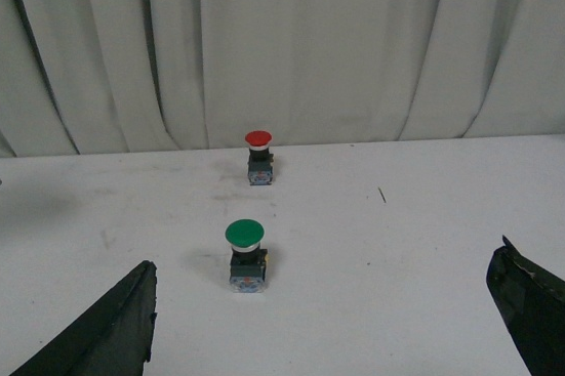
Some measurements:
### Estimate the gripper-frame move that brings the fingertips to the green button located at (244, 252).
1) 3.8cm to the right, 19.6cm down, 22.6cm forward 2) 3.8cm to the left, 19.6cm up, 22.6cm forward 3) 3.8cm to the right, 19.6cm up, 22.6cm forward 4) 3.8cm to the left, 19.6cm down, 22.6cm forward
4

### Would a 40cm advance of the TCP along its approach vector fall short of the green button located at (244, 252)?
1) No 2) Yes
1

